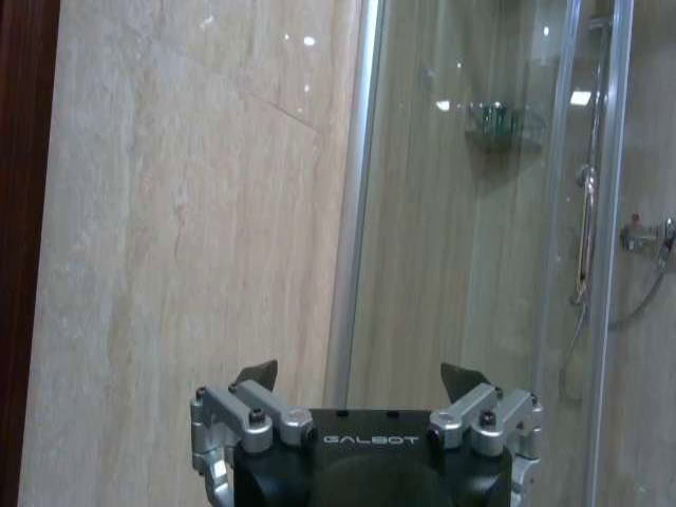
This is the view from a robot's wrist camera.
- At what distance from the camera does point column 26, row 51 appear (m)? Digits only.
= 0.345
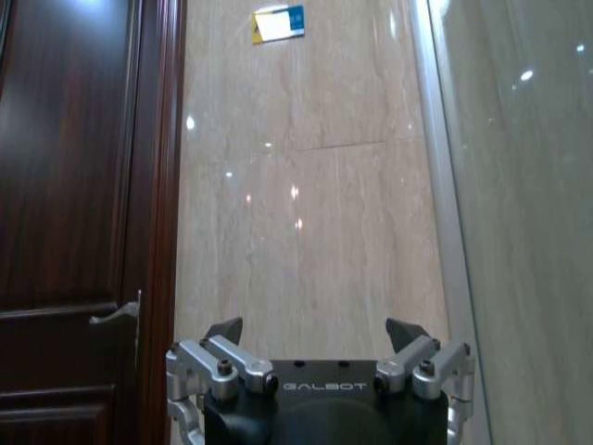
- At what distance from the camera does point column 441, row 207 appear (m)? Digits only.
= 0.552
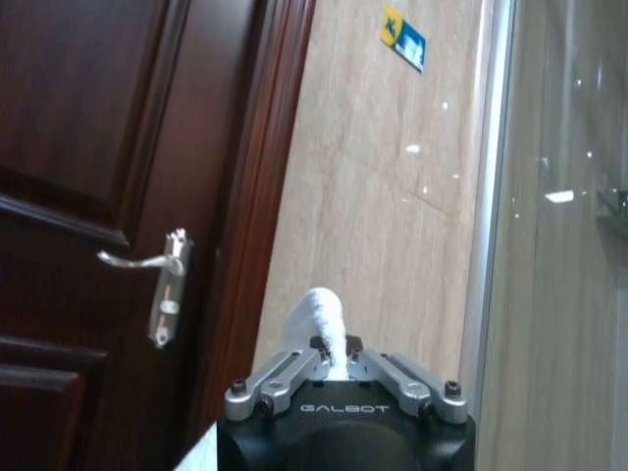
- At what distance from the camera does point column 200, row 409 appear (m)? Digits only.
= 0.444
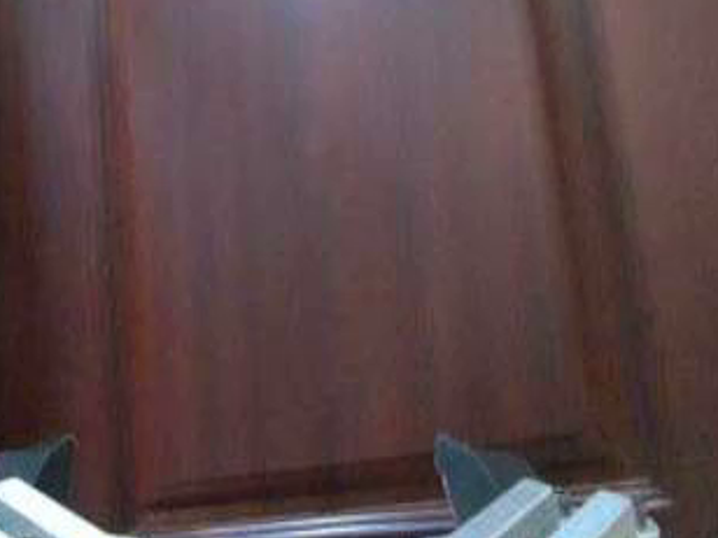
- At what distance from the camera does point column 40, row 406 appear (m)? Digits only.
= 0.683
